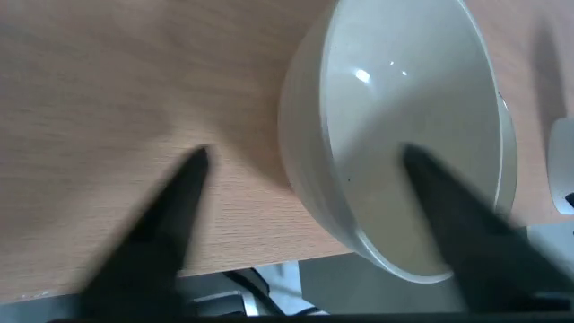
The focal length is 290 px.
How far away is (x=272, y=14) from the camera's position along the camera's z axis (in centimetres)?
15.5

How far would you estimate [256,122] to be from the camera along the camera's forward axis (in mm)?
146

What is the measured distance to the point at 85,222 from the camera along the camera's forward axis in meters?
0.102

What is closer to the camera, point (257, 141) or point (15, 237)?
point (15, 237)

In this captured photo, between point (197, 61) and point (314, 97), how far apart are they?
0.217 feet

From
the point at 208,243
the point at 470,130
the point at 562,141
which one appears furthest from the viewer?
the point at 562,141

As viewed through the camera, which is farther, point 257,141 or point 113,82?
point 257,141

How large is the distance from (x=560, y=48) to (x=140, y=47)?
2.461ft

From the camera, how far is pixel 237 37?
14.2cm

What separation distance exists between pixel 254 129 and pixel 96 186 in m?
0.071

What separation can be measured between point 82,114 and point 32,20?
0.109ft

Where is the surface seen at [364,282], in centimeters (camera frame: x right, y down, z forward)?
(20.5, 30.4, 74.6)

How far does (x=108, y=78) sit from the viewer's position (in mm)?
109

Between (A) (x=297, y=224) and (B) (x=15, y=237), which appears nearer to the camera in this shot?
(B) (x=15, y=237)

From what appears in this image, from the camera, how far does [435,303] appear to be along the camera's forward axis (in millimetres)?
589

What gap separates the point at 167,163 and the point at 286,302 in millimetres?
965

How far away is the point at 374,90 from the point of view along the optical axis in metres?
0.187

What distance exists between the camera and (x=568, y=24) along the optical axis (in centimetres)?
59.5

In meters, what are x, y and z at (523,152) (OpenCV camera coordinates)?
(0.332, -0.016, 0.399)

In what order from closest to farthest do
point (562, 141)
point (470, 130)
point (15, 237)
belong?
point (15, 237), point (470, 130), point (562, 141)

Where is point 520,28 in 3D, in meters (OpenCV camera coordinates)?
(0.339, -0.195, 0.413)

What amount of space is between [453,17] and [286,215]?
13.4 centimetres

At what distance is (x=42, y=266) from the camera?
0.096 meters
